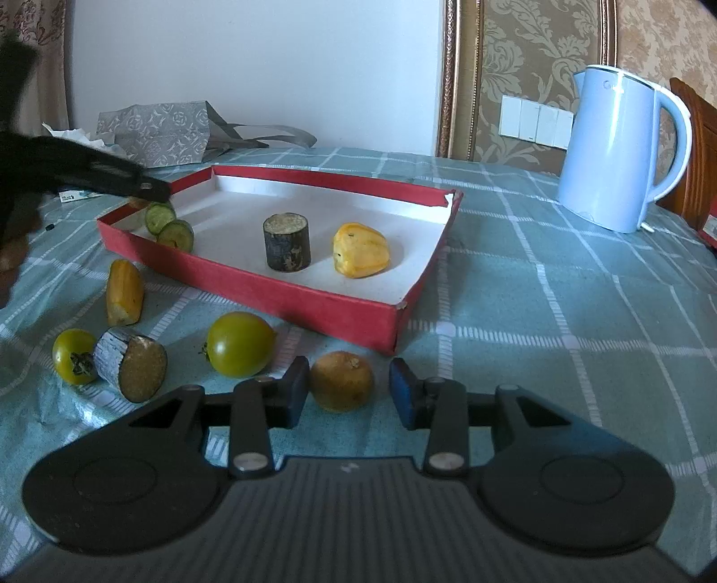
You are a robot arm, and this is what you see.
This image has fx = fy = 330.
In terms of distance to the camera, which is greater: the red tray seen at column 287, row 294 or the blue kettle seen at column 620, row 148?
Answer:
the blue kettle
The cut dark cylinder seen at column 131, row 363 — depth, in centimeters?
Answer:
about 14 cm
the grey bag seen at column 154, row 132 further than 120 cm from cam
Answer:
no
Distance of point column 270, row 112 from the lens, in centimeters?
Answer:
about 75 cm
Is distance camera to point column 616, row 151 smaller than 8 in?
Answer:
no
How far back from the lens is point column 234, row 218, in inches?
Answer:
about 13 in
